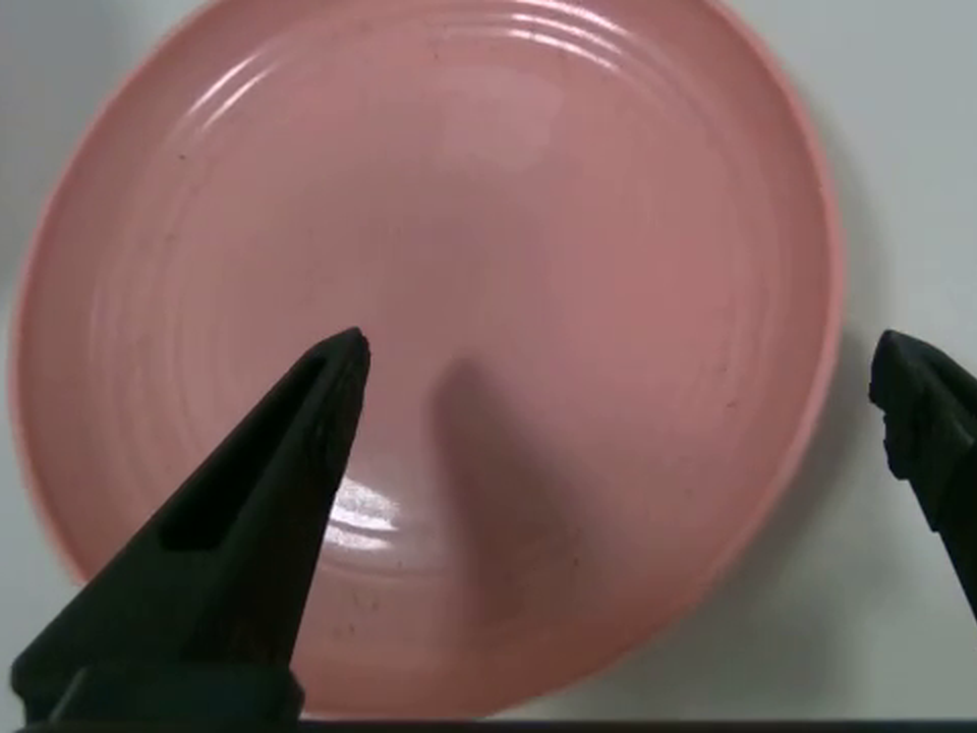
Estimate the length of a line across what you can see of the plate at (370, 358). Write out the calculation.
Physical span ≈ 17.0 cm
Edges: (13, 358), (833, 358)
Span in the image = 833 − 13 = 820 px
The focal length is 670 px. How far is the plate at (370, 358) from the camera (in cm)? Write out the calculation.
Distance from the camera = focal length × physical span ÷ span in the image = 670 × 17.0 ÷ 820 = 13.9 cm
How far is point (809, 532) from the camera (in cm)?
12.4
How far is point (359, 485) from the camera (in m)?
0.143
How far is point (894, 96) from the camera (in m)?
0.144
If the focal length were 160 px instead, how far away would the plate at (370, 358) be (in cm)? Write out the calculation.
Distance from the camera = focal length × physical span ÷ span in the image = 160 × 17.0 ÷ 820 = 3.3 cm
